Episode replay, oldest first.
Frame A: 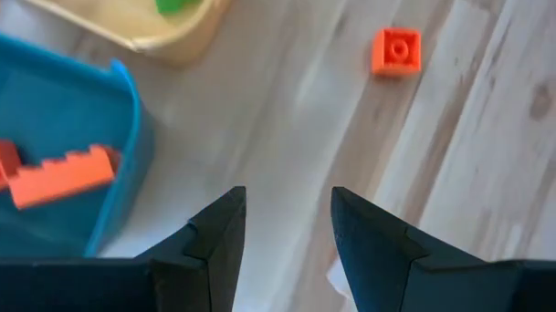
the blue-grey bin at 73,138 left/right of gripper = Left
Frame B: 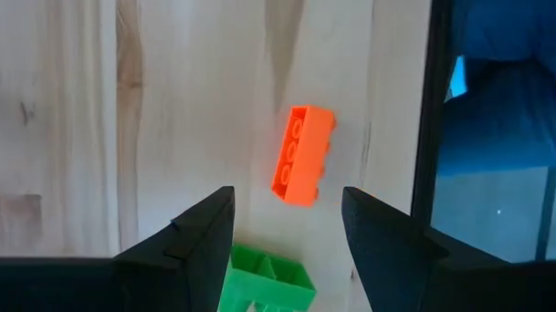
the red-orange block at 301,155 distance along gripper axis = 7.5 centimeters
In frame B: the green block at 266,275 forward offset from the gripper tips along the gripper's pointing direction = 6.2 centimeters
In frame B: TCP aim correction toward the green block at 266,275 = Left by 1.0 centimeters; down by 9.3 centimeters
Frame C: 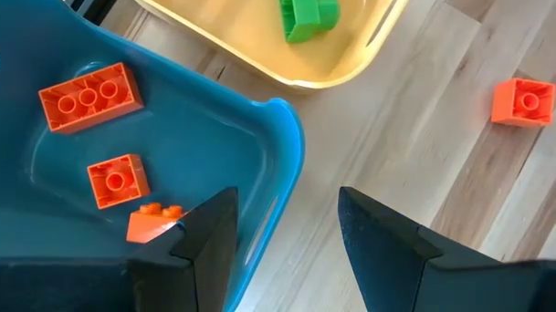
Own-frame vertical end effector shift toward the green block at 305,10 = Up
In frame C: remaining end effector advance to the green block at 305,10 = 14.0 centimeters
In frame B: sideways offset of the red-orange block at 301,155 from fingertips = Right by 1.2 centimeters
